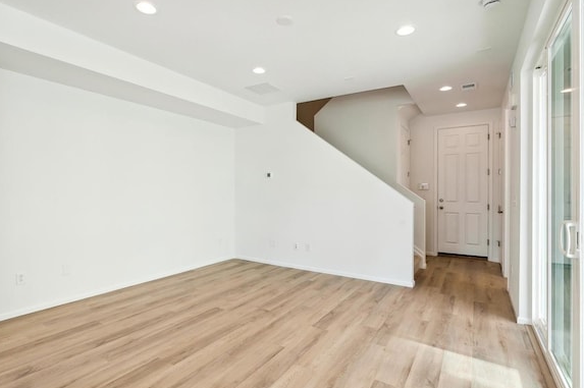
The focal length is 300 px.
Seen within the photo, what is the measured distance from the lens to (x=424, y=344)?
8.89 feet

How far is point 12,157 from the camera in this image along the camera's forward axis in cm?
306

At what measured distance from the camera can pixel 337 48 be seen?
10.7 ft

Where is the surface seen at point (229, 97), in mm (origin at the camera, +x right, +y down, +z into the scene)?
(-1002, -1551, 4795)

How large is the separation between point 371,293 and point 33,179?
4.22 metres

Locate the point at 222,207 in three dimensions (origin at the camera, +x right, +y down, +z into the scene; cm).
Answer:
(-133, 25, 575)

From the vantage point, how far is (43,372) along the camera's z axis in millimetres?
2186

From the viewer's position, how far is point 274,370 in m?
2.29

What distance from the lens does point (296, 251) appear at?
5336mm

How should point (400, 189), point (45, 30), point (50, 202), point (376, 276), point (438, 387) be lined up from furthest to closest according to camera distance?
point (400, 189)
point (376, 276)
point (50, 202)
point (45, 30)
point (438, 387)

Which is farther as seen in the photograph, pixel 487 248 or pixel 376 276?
pixel 487 248

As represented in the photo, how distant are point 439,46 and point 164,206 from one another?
4188 millimetres

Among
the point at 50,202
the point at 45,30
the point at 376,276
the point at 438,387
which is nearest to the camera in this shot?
the point at 438,387

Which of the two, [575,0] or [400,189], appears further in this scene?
[400,189]

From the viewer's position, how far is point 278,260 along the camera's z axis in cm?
551

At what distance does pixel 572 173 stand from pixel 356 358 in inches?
75.6

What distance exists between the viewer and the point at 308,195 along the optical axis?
17.1 feet

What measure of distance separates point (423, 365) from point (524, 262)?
1.53m

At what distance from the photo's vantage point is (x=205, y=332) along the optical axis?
2863 mm

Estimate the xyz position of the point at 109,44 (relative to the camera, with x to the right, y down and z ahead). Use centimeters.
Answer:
(-193, -158, 309)

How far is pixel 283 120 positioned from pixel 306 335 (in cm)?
365

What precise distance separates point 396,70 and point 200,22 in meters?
2.47

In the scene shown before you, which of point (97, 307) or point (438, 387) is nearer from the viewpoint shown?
point (438, 387)
